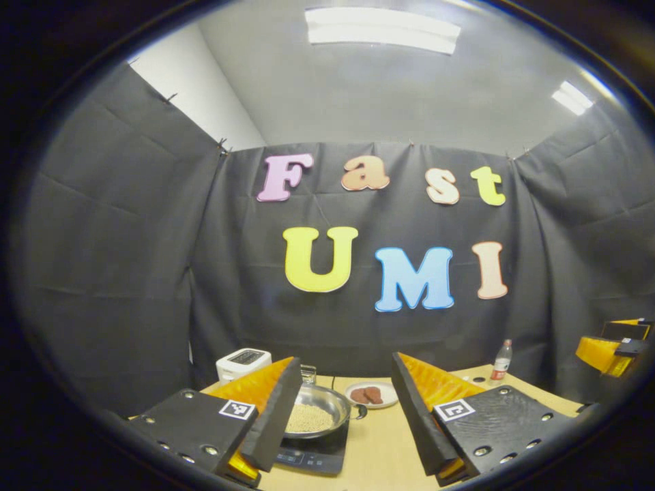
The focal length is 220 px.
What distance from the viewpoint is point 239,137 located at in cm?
229.3

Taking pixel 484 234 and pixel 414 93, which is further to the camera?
pixel 414 93

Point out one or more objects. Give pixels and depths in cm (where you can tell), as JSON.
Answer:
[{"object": "steel pot", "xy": [318, 411], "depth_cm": 48.6}, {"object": "black induction cooktop", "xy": [312, 455]}]

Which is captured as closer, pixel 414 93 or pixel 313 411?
pixel 313 411

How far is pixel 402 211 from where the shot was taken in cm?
108.2

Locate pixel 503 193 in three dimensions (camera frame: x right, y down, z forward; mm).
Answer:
(1127, -398, 1034)

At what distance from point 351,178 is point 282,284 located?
2.501 feet

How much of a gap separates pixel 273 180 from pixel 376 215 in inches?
26.77

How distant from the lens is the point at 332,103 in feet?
7.149

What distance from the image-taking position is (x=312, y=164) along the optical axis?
4.213 ft

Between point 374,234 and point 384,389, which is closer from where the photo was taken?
point 384,389

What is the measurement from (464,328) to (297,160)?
57.72 inches

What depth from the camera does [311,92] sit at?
2.050m

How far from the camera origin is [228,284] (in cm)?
105.3

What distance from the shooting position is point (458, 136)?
7.024 feet

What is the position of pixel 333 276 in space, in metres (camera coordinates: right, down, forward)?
(0.026, 0.165, 1.011)

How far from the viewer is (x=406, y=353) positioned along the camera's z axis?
88.1cm

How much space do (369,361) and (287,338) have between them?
41.7cm
